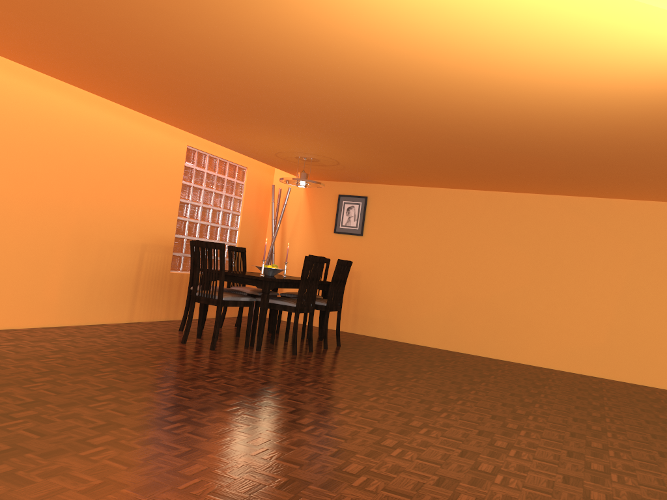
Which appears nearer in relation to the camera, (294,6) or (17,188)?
(294,6)

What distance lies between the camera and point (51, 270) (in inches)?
172

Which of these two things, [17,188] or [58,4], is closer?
[58,4]

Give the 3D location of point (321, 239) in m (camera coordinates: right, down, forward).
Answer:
(-0.14, -0.13, 6.80)

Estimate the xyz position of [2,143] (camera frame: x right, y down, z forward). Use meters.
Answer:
(-2.24, -0.72, 3.90)

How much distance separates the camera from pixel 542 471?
2.42m

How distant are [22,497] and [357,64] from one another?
2195 mm

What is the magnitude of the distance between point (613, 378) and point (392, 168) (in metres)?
2.87

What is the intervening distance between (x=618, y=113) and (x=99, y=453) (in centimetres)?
287

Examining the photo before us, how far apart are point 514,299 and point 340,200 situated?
7.31 ft

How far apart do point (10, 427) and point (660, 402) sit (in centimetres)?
447

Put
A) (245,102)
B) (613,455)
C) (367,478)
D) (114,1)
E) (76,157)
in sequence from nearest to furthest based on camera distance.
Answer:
1. (367,478)
2. (114,1)
3. (613,455)
4. (245,102)
5. (76,157)

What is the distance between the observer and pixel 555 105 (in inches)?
118

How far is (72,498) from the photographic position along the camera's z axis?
64.3 inches

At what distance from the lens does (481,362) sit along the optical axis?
5.50 meters

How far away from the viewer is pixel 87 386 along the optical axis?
2.84 metres

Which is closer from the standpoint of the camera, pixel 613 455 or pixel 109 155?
pixel 613 455

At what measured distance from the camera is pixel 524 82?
2.72 m

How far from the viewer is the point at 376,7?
7.03ft

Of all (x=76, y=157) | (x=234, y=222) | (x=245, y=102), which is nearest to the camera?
(x=245, y=102)

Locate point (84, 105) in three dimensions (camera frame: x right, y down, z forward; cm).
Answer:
(-193, -112, 447)

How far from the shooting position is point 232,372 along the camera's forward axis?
3594 mm

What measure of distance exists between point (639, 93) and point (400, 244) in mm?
3838
